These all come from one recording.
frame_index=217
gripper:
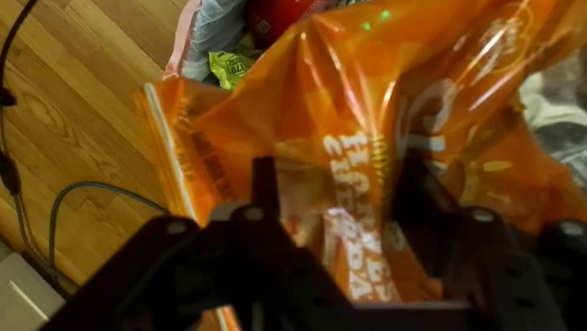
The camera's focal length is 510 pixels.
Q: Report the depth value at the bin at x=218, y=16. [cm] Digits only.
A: 41.8
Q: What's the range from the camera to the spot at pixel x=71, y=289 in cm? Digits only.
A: 120.1
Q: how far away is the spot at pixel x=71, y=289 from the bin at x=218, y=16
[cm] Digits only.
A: 101.0
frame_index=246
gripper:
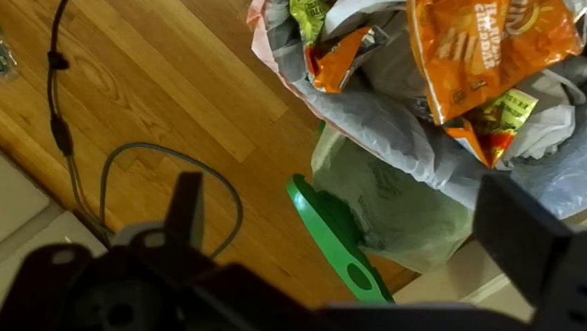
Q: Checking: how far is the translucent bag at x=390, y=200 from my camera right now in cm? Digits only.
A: 83.9
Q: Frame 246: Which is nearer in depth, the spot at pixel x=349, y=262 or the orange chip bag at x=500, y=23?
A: orange chip bag at x=500, y=23
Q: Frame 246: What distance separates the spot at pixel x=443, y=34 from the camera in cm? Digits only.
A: 43.6
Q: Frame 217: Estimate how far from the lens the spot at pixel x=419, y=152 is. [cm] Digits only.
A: 17.1
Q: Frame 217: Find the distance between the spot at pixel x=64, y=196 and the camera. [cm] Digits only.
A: 110.7
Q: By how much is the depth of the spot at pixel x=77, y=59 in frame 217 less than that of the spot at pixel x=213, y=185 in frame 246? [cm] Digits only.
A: 15.8
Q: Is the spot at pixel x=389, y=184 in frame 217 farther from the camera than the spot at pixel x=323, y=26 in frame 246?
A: No.
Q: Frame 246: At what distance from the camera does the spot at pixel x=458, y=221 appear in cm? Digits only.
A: 80.6
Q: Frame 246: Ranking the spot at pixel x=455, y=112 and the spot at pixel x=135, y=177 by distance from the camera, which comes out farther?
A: spot at pixel x=135, y=177
